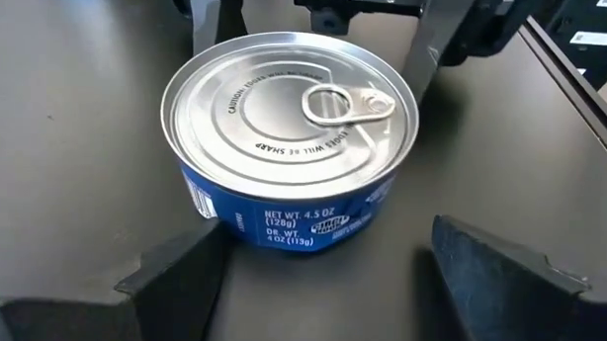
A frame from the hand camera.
Input: More than 4 cm between the camera and the blue-labelled can near (292, 139)? Return JSON.
Output: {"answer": true}
Input: Is the camera more than 30 cm away from the point at (477, 72)? Return JSON.
Output: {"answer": false}
Input: I'd like the distance from the camera to the point at (126, 217). Answer in cm. Return JSON.
Output: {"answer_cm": 11.6}
Input: Tell me the distance from the viewpoint to the point at (232, 127). Answer in cm. Return JSON.
Output: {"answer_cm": 9.7}
Input: Between the point at (399, 266) and the point at (324, 203), which is at greater depth? Return JSON.
Output: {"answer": "point at (399, 266)"}
